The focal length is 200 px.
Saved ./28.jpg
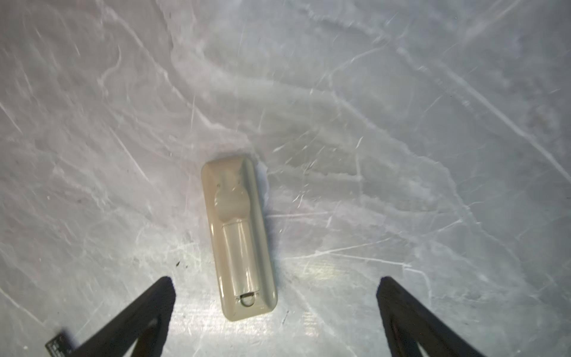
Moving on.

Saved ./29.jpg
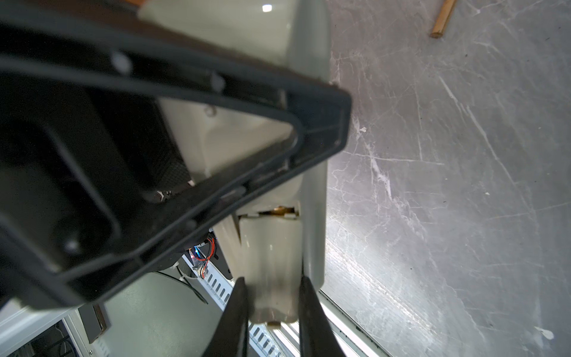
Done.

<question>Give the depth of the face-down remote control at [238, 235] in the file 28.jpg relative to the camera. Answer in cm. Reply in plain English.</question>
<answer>Roughly 17.4cm from the viewpoint.</answer>
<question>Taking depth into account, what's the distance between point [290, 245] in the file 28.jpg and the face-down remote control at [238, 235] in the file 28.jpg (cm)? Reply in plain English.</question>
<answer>Somewhere around 5.5cm.</answer>
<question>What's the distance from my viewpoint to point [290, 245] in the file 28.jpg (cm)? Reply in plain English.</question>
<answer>I'd say 19.8cm.</answer>
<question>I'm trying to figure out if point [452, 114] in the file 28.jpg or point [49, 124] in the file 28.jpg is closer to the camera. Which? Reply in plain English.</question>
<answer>Point [49, 124] in the file 28.jpg, it seems.</answer>
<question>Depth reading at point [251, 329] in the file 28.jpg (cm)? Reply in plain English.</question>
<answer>Its depth is about 19.0cm.</answer>
